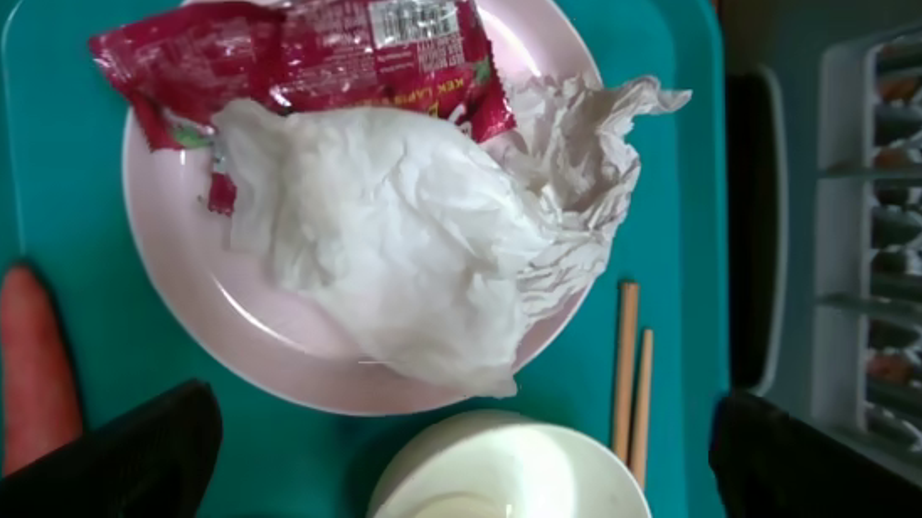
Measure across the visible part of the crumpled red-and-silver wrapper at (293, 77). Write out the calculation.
Real size ≈ 12.4 cm
Edge pixels: (126, 99), (490, 53)
Apparent size = √((490 − 126)² + (99 − 53)²) = 367 px
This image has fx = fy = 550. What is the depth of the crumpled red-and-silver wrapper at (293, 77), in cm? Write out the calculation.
Distance = focal length × real size / apparent size = 550 × 12.4 / 367 = 18.6 cm
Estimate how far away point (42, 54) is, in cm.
19.2
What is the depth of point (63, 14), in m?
0.193
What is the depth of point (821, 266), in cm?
22.5
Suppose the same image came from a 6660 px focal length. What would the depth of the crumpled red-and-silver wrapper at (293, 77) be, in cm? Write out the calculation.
Distance = focal length × real size / apparent size = 6660 × 12.4 / 367 = 225.0 cm
